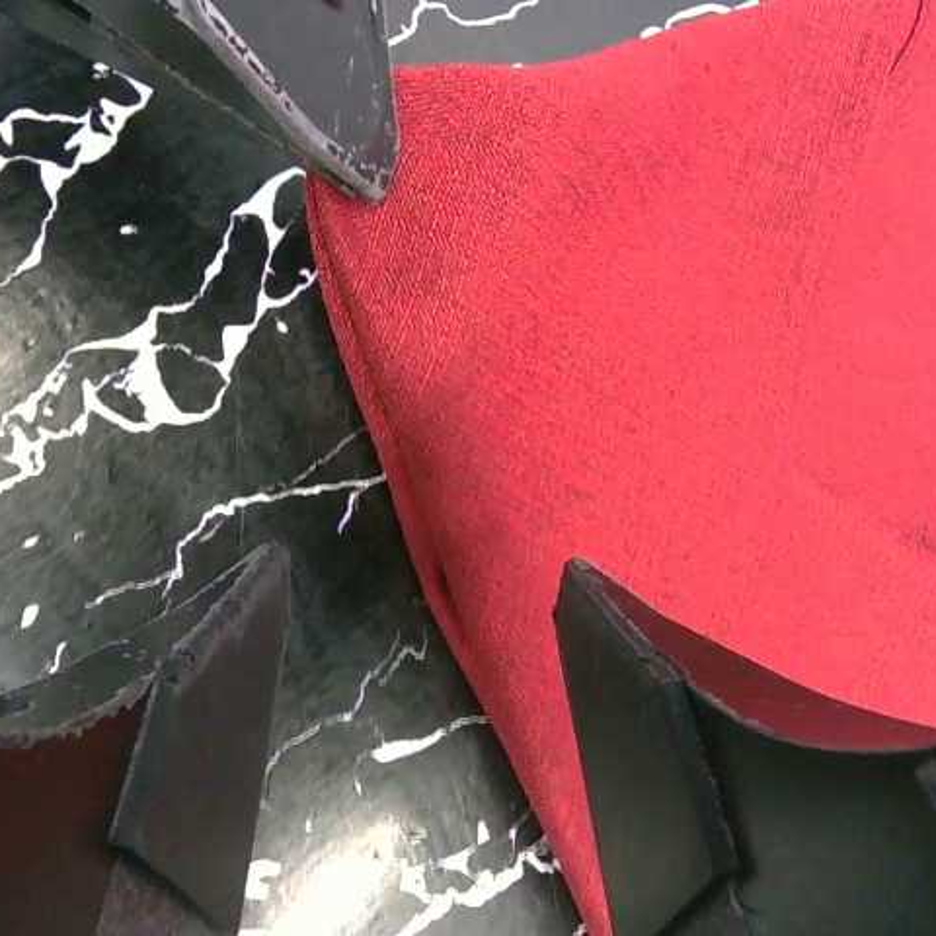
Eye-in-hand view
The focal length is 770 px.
What left-right shift would put the TCP in line with the cloth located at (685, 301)? A rough figure will do. Don't use digits. Eight centimetres to the right
How far back from the lens is the cloth? A rough figure will do. Don't use digits. Twenty-one centimetres
